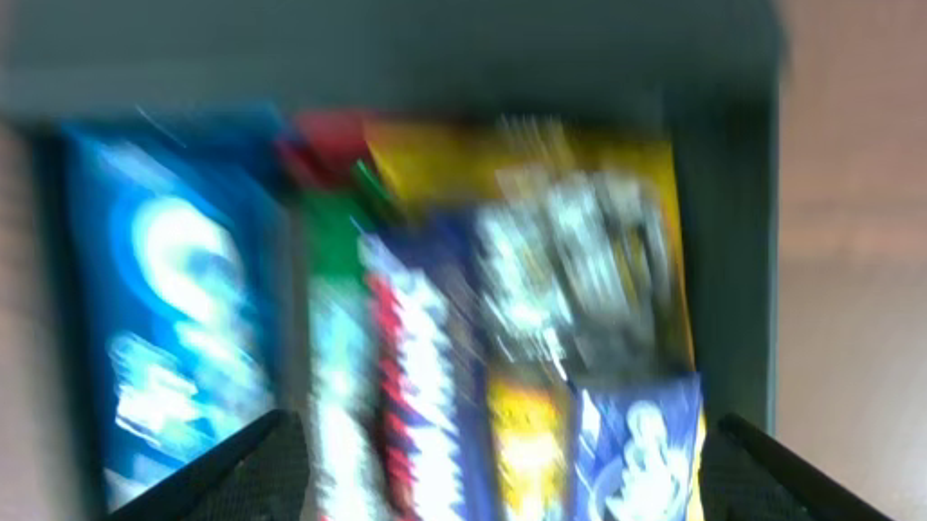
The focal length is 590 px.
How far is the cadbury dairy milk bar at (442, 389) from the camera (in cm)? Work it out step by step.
Physical size ≈ 2.9 cm
Opposite edges: (382, 395), (484, 385)
Apparent size = √((484 − 382)² + (395 − 385)²) = 102 px
Depth = focal length × physical size ÷ apparent size = 590 × 2.9 ÷ 102 = 16.8 cm
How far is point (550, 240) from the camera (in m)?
0.175
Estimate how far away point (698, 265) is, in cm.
19.6
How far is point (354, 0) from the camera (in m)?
0.139
